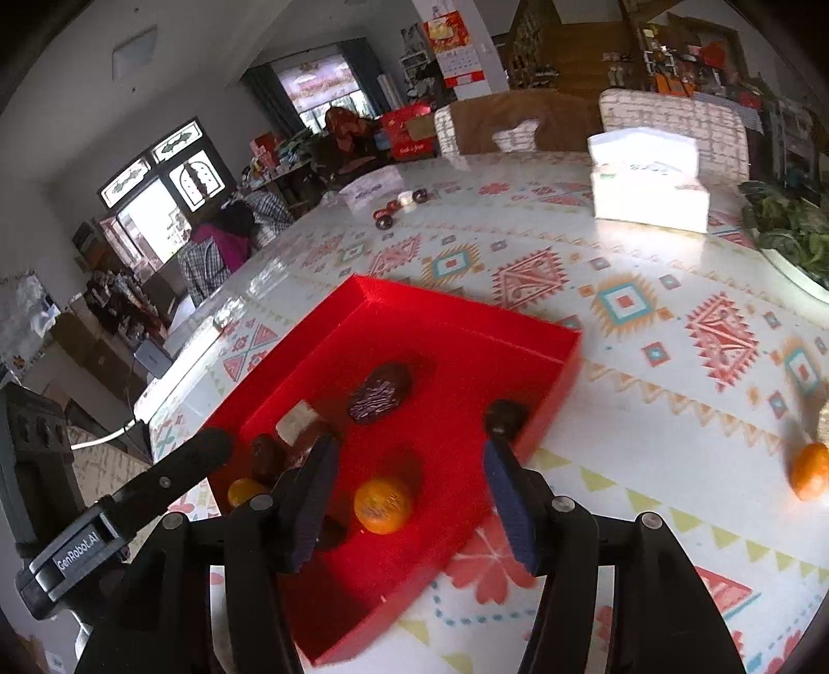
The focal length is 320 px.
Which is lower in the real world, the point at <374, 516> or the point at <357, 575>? point at <357, 575>
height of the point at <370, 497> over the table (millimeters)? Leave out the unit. 32
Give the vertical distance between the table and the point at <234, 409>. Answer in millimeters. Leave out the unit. 22
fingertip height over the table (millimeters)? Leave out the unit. 63
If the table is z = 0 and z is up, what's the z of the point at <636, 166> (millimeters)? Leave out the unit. 63
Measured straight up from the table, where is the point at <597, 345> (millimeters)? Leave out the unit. 0
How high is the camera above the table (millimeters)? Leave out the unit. 175
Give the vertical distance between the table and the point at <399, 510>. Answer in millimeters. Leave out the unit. 26
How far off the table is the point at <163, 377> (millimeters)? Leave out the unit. 26
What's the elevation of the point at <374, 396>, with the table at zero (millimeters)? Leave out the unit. 26
